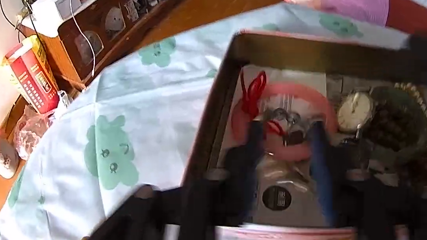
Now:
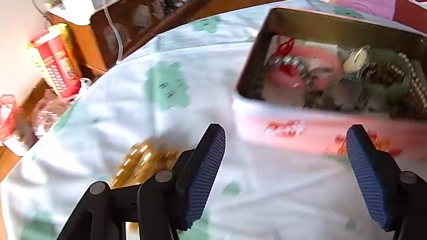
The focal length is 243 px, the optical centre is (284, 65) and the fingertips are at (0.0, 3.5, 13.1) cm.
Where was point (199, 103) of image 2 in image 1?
[150, 177]
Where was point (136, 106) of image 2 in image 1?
[79, 182]
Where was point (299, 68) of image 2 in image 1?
[278, 119]
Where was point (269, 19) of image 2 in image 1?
[233, 46]
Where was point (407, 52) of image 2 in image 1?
[413, 77]
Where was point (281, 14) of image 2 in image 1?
[248, 39]
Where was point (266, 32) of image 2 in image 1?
[230, 64]
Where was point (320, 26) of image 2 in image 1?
[301, 50]
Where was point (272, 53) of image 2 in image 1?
[239, 96]
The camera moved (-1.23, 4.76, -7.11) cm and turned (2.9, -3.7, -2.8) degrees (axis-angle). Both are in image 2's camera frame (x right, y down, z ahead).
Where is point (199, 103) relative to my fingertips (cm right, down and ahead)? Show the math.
Match in image 1: (150, 177)
Lens distortion: too large to triangulate
Estimated depth ≈ 21.0 cm
Right of the camera ≈ -7.7 cm
Down from the camera ≈ 3.4 cm
From the fingertips = (right, down, depth) − fingertips = (-7.7, 3.4, 21.0) − (0.0, 3.5, 13.1) = (-7.7, -0.1, 7.9) cm
Between the fingers? no
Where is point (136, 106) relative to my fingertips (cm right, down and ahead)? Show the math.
Match in image 1: (79, 182)
Lens distortion: too large to triangulate
Estimated depth ≈ 19.1 cm
Right of the camera ≈ -13.7 cm
Down from the camera ≈ 3.8 cm
From the fingertips = (right, down, depth) − fingertips = (-13.7, 3.8, 19.1) − (0.0, 3.5, 13.1) = (-13.7, 0.3, 6.0) cm
Between the fingers? no
